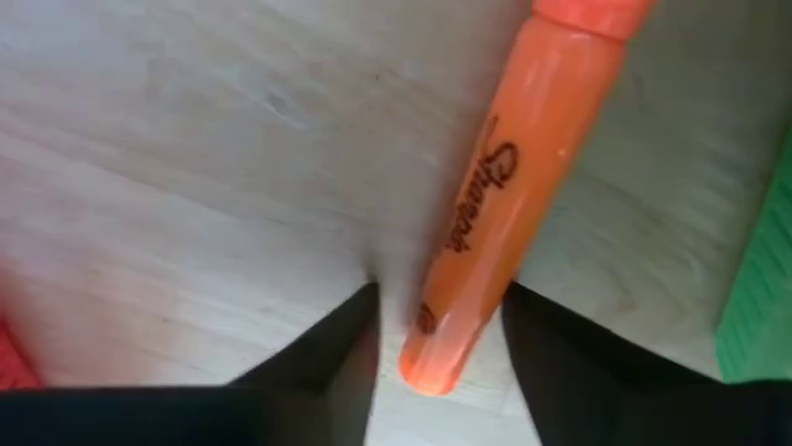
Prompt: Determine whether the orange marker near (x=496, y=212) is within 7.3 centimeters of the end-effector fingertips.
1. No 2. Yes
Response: 2.

